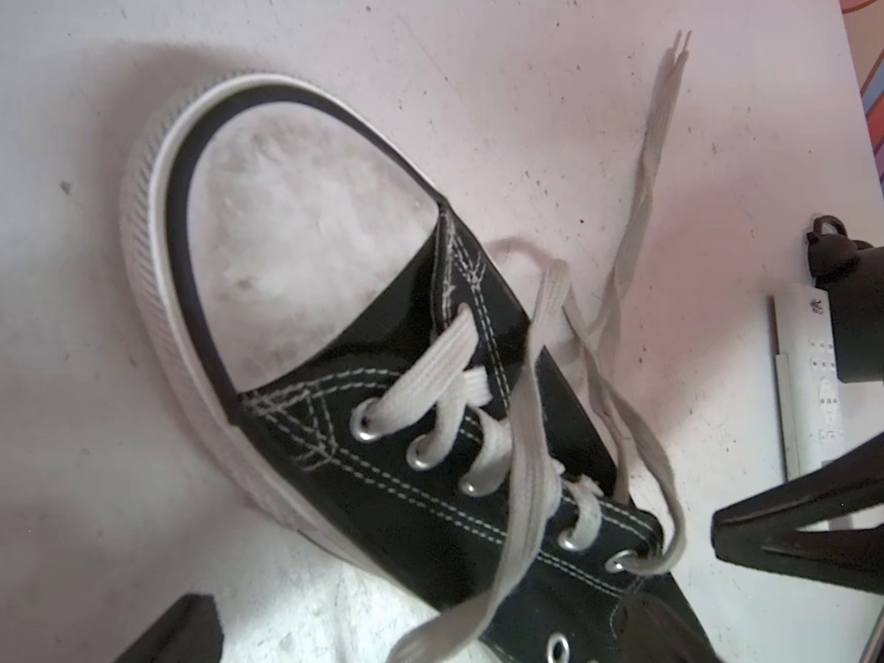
Were the sneaker located at 347,341 and the white remote located at 810,408 swapped, would the camera then see the white remote located at 810,408 to the right or left of the sneaker located at 347,341?
=> left
From the camera's view, which way would the white remote located at 810,408 have to be slid to move it toward the gripper, right or left?
=> left
If the sneaker located at 347,341 and the black clock located at 871,284 got mixed up and traded places, where would the black clock located at 871,284 sit relative to the sneaker located at 347,341 afterward, right or left?
=> left
If a lamp at the camera lit two equally pale objects, which would get less light, the black clock located at 871,284 or the sneaker located at 347,341?
=> the black clock
If this photo were flipped vertically, which side would the black clock located at 871,284 be on, right or left?
=> right
